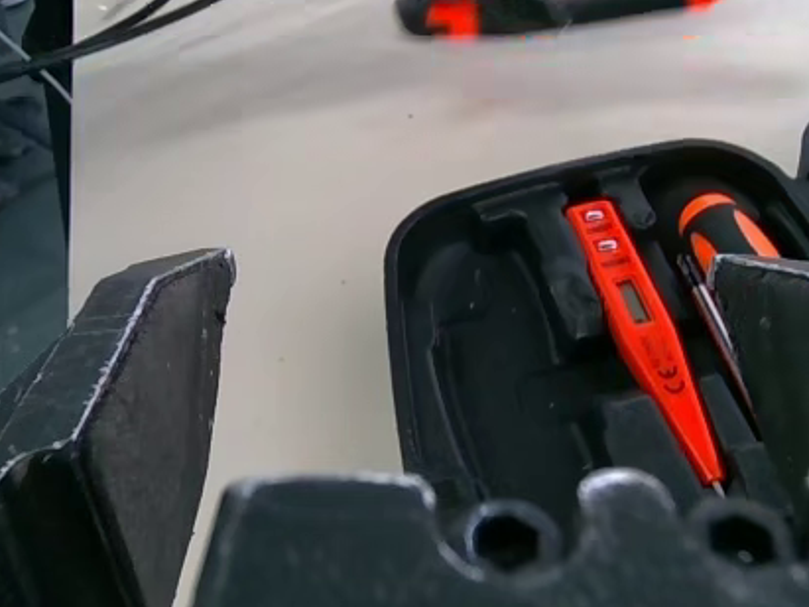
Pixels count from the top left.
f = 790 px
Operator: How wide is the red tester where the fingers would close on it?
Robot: about 1.8 centimetres
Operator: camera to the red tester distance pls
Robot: about 23.1 centimetres
